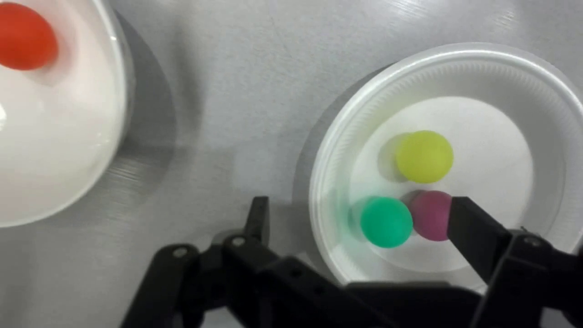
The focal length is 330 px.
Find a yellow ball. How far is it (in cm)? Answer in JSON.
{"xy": [424, 149], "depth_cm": 24.0}
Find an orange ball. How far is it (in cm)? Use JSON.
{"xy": [29, 48], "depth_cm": 20.5}
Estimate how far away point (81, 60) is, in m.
0.23
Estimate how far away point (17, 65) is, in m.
0.21
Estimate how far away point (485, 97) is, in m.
0.26
